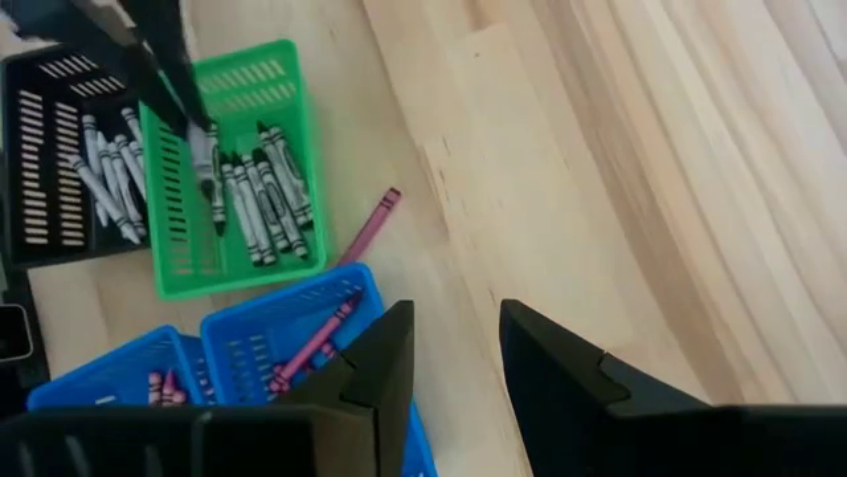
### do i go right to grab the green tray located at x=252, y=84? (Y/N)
N

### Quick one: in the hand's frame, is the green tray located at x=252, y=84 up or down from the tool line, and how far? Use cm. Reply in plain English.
The TCP, moving up or down in the gripper's own frame to center on the green tray located at x=252, y=84, needs to go 5.3cm up.

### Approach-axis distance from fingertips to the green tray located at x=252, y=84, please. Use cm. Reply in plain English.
The along-axis distance from the fingertips to the green tray located at x=252, y=84 works out to 22.3cm.

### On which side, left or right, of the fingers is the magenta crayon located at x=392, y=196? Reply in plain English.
To line up with the magenta crayon located at x=392, y=196, the gripper must shift left.

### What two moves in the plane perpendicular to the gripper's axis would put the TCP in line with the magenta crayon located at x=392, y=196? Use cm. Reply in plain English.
Aligning the claw with the magenta crayon located at x=392, y=196 in the tool frame takes 3.0cm to the left and 2.2cm down.

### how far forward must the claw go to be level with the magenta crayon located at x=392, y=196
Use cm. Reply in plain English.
Projected onto the approach axis, the distance from the fingertips to the magenta crayon located at x=392, y=196 comes to 20.0cm.

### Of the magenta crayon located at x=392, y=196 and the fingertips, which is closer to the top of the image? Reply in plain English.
The magenta crayon located at x=392, y=196 is closer to the top edge than the fingertips.

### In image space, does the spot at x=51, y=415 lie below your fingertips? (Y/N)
Y.

